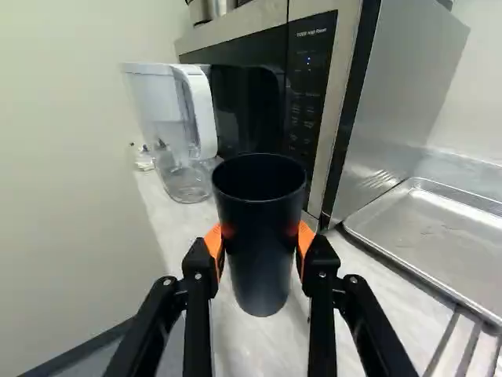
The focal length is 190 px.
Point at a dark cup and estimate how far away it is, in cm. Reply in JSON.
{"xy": [259, 188], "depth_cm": 17.6}
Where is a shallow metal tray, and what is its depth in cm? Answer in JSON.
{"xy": [440, 229], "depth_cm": 33.1}
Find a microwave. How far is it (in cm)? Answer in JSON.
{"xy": [335, 86], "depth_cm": 18.4}
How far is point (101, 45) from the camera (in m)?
0.511
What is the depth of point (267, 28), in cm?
22.4
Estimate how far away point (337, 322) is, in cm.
21.2
